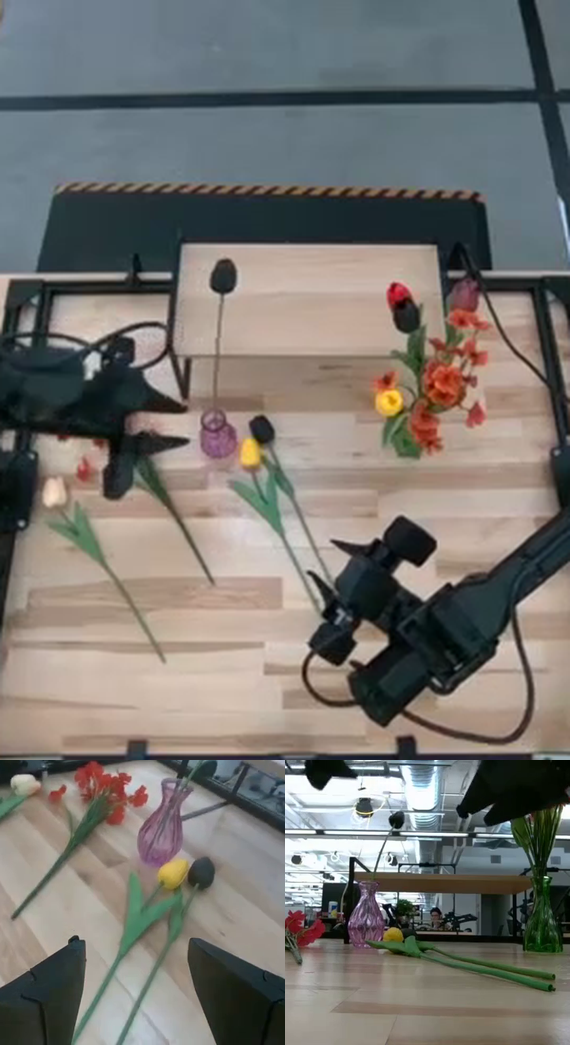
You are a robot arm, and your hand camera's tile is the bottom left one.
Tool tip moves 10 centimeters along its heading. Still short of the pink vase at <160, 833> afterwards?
Yes.

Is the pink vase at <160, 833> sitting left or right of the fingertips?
Right.

